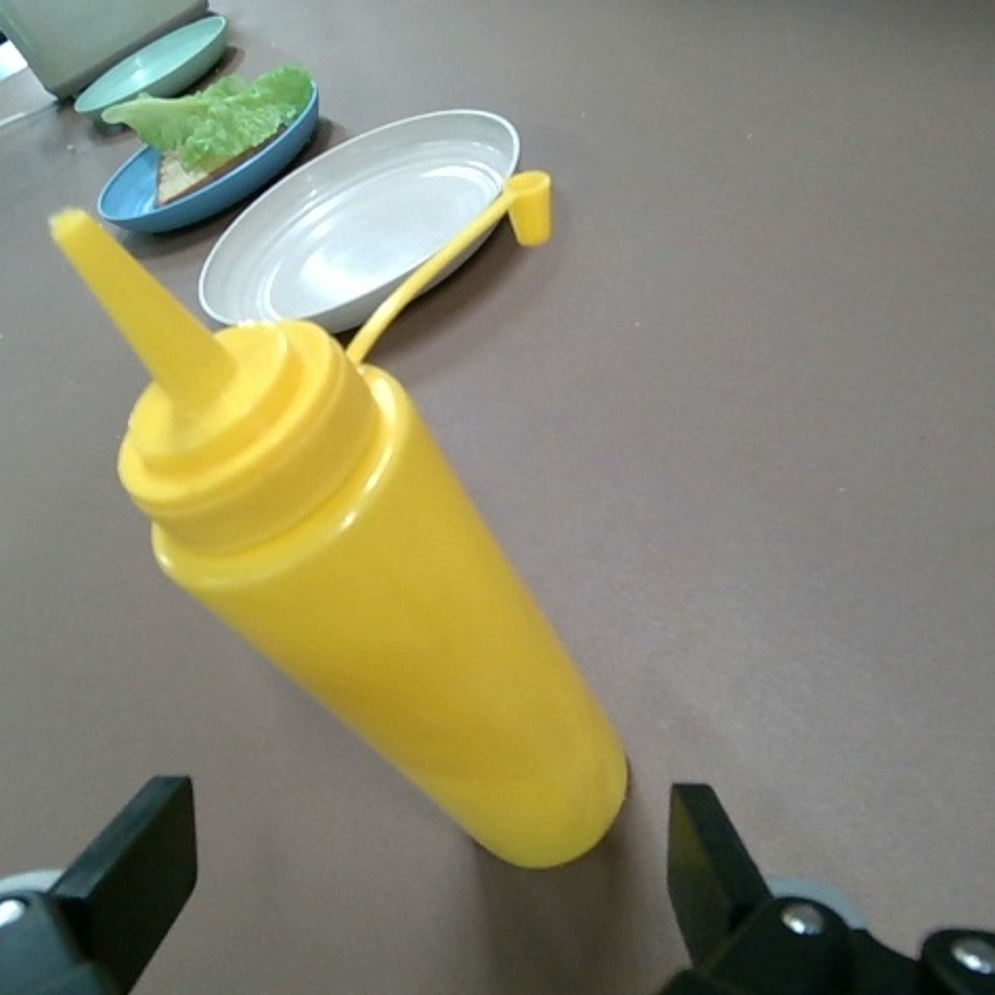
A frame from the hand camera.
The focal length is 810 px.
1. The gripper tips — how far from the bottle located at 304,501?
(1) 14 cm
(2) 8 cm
(2)
